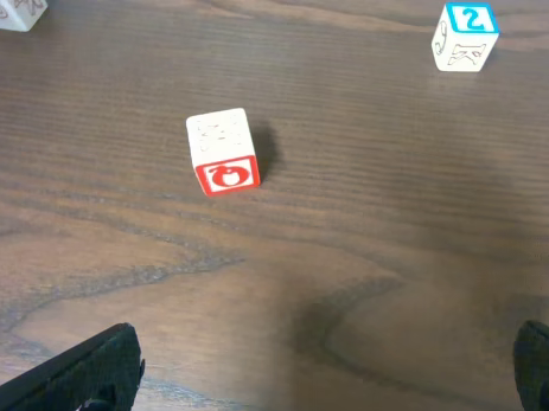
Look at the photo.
**How far should the hand move laterally to line up with the plain white block at (14, 21)? No need to be exact. Reply in plain English.**
Looks like 0.20 m to the left.

**Along the gripper's pointing direction, would the plain white block at (14, 21) lie beyond a 0.3 m advance?**
no

**Up or down, and how much, to bring the fingers in line with the plain white block at (14, 21) in the wrist camera picture? No need to be exact. Reply in plain English.**
Roughly 0.08 m up.

